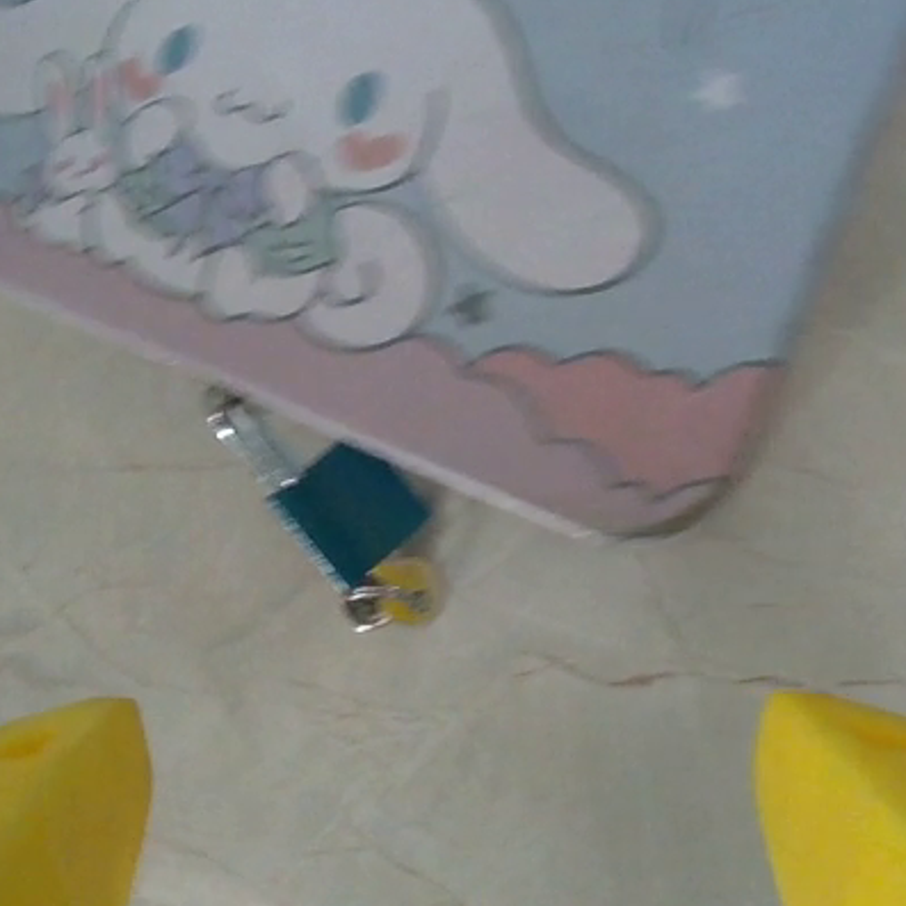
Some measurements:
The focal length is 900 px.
planar end effector move to the tin at (468, 128):
0 centimetres right / 5 centimetres up
the tin at (468, 128) approach depth from the gripper tips:
6 centimetres
